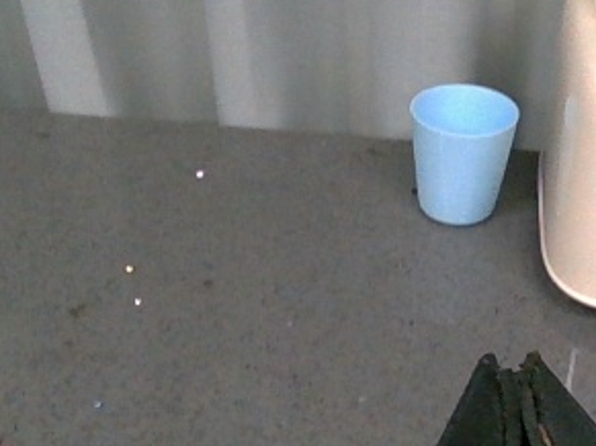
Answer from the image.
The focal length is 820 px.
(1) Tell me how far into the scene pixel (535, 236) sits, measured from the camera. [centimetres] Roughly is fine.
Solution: 59 centimetres.
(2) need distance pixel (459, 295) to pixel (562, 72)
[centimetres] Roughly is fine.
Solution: 16 centimetres.
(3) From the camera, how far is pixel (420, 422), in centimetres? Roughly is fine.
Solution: 45 centimetres.
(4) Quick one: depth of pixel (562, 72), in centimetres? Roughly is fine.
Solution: 51 centimetres.
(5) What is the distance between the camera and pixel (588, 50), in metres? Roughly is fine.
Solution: 0.46 metres.
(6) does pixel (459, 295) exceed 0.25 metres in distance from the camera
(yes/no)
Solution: Yes.
